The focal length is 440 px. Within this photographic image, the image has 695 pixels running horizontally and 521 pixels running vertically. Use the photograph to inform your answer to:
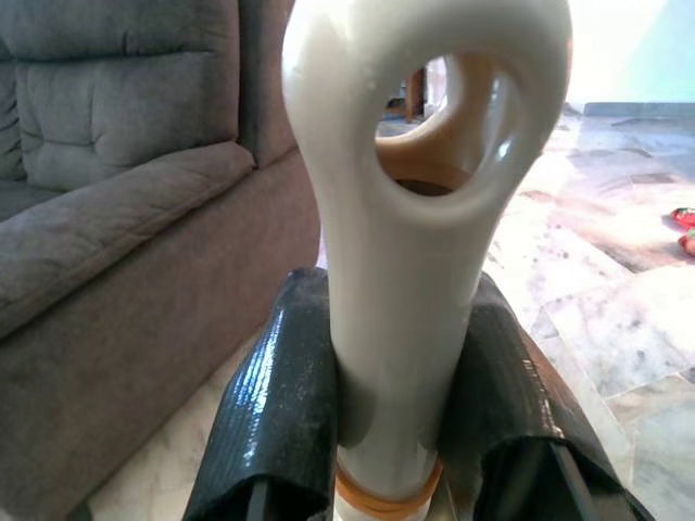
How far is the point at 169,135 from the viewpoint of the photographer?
0.885 m

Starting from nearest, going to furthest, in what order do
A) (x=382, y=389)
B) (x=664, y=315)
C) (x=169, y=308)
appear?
(x=382, y=389)
(x=169, y=308)
(x=664, y=315)

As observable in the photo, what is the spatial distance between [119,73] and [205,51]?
20.7 centimetres

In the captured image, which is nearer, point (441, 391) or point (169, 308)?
point (441, 391)

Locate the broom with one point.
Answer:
[418, 217]

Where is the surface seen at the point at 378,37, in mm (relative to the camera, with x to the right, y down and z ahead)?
(4, -31, 63)

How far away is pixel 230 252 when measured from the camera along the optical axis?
3.000 ft

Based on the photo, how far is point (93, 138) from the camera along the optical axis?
0.980 meters

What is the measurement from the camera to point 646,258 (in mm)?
1364

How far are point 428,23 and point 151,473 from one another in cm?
110.2

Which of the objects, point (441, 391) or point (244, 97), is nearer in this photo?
point (441, 391)

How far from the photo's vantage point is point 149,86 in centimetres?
87.9

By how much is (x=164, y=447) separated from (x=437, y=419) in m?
1.109

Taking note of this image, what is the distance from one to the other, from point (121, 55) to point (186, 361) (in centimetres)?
63.2

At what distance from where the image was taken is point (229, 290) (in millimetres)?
935

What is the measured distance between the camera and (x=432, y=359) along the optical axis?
0.062 m

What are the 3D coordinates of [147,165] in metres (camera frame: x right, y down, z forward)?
(-0.400, -0.182, 0.862)

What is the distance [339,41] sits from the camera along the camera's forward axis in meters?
0.064
